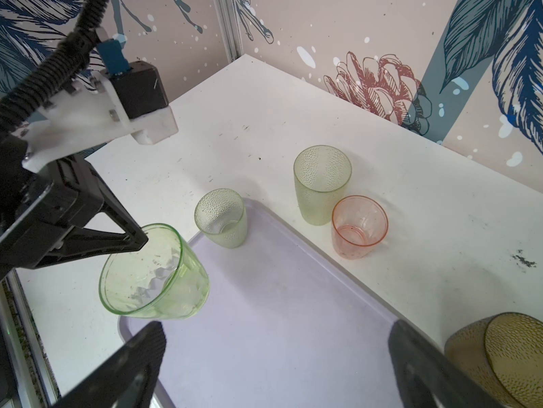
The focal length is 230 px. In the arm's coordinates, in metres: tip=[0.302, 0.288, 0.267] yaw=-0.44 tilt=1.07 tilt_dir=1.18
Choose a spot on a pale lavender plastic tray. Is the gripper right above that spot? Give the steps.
Pale lavender plastic tray: at (283, 340)
Spot straight below the gripper: (292, 356)
Gap right in the picture ~ -0.011 m
Gap up in the picture ~ 0.016 m
Picture right, in the arm's axes = (cos(yaw), sin(yaw)) = (cos(-0.44), sin(-0.44)) = (0.905, -0.426)
Picture up, in the arm's axes = (-sin(yaw), cos(yaw)) = (0.426, 0.905)
Move = gap right * picture right + gap up * picture up = -0.011 * (0.905, -0.426) + 0.016 * (0.426, 0.905) = (-0.003, 0.019) m
Goal = tip + move = (0.302, 0.288) + (-0.003, 0.019) = (0.299, 0.307) m
Length of the move = sqrt((-0.003)**2 + 0.019**2) = 0.019 m
Lined up (within 0.02 m)? 0.019 < 0.02, so yes
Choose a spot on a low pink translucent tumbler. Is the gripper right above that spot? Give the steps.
Low pink translucent tumbler: at (360, 223)
Spot straight below the gripper: (292, 356)
Gap right in the picture ~ 0.117 m
Gap up in the picture ~ 0.167 m
Picture right, in the arm's axes = (cos(yaw), sin(yaw)) = (cos(-0.44), sin(-0.44)) = (0.905, -0.426)
Picture up, in the arm's axes = (-sin(yaw), cos(yaw)) = (0.426, 0.905)
Move = gap right * picture right + gap up * picture up = 0.117 * (0.905, -0.426) + 0.167 * (0.426, 0.905) = (0.177, 0.101) m
Goal = tip + move = (0.302, 0.288) + (0.177, 0.101) = (0.479, 0.389) m
Length of the move = sqrt(0.177**2 + 0.101**2) = 0.204 m
Lined up (within 0.02 m)? 0.204 >= 0.02, so no
